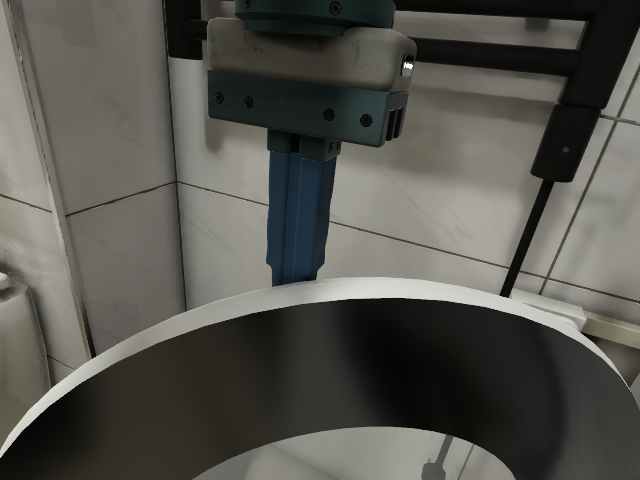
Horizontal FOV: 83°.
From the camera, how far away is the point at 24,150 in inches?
17.53

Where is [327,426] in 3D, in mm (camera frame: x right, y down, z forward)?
(4, 103, 199)

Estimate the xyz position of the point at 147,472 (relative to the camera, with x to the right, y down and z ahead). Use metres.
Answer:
(-0.095, 0.129, 0.199)

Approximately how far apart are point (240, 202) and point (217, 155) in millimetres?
84

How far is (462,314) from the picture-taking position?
17.3 cm

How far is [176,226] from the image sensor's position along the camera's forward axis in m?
0.68

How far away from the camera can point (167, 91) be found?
0.58 meters

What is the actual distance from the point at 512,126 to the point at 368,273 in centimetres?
27.4

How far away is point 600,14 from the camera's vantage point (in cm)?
28.7

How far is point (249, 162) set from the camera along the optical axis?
1.866 ft

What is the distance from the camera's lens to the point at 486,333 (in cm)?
18.1

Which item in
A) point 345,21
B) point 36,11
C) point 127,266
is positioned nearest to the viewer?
point 345,21

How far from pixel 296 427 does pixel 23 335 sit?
58.9 centimetres

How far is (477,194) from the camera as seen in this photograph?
452 millimetres

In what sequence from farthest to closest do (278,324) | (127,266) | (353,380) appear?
1. (127,266)
2. (353,380)
3. (278,324)

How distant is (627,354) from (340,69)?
1.756 ft

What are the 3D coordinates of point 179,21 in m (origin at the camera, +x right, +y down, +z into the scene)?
(-0.169, -0.263, 0.434)

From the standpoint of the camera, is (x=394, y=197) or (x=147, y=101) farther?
(x=147, y=101)

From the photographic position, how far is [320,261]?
19.3 centimetres

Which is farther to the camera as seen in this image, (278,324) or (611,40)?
(611,40)

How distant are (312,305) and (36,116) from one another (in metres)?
0.44

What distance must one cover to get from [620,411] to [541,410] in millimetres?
56

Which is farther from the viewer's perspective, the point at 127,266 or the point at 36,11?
the point at 127,266
